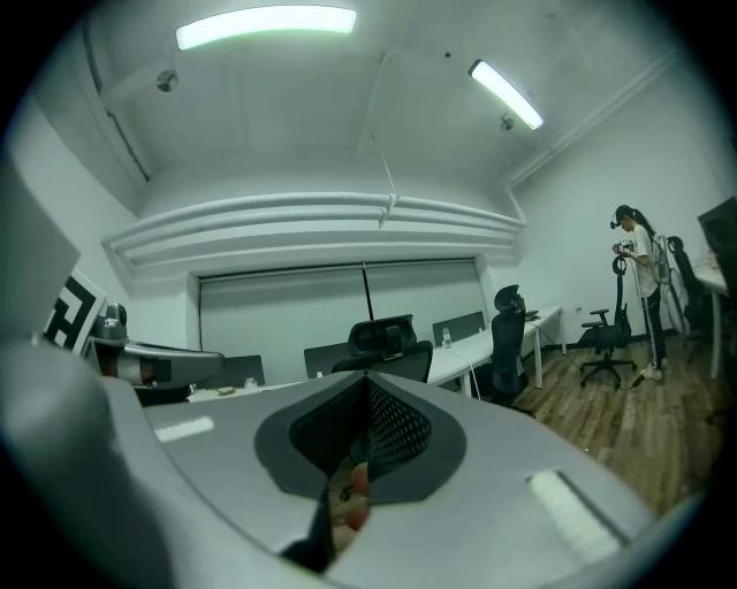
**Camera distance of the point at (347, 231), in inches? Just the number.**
61.9

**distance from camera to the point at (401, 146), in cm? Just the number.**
181.5

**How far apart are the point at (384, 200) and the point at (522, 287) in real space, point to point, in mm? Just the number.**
2770

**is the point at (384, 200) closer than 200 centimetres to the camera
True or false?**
True.

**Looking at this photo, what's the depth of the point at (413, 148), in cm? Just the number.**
185.7

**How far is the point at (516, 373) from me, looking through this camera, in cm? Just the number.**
101.4

